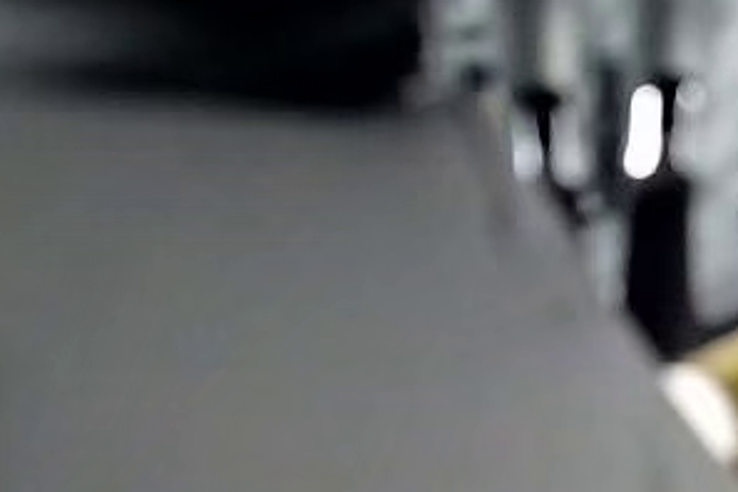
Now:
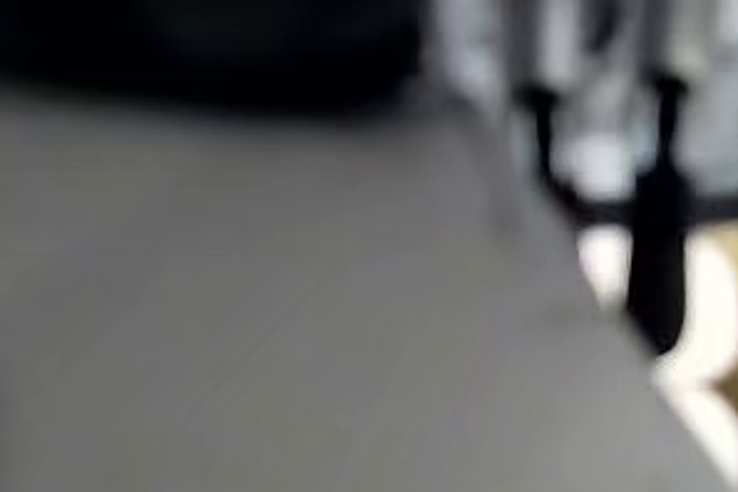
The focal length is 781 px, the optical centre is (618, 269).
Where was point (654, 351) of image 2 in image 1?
on the gripper
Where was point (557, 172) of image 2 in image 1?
on the gripper
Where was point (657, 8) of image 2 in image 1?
on the gripper
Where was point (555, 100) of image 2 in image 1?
on the gripper
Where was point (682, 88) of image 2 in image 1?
on the gripper
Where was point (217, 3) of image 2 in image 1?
on the gripper
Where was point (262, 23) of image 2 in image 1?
on the gripper
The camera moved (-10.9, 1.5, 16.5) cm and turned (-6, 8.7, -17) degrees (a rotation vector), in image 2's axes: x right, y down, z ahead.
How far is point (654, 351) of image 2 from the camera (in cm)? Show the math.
Match in image 1: it moves with the camera, so can't triangulate
Estimated depth ≈ 12.4 cm
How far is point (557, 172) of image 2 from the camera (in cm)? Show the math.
Match in image 1: it moves with the camera, so can't triangulate
Estimated depth ≈ 14.2 cm
